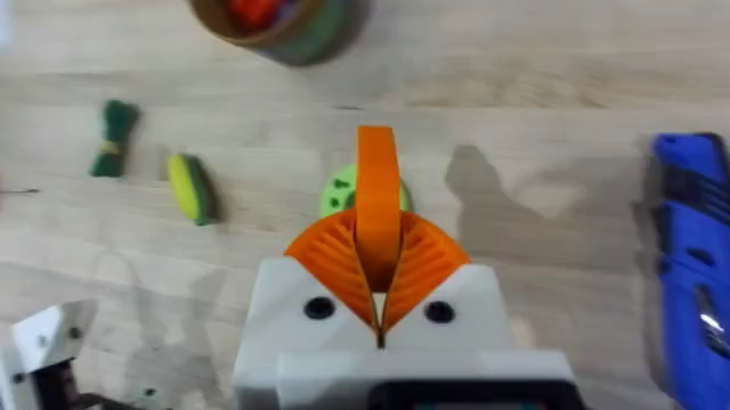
Is the spot at 698,277 less than 66 cm away from where the picture was taken? Reply YES or NO. Answer: YES.
Quick check: how far is the spot at 698,125 from the spot at 38,172? Answer: Around 78 cm.
Does the spot at 519,235 lie farther from the camera than the spot at 113,243? Reply YES or NO. Answer: NO.
Is the spot at 38,172 located more distant from the camera compared to the spot at 341,82? Reply YES or NO. Answer: YES.
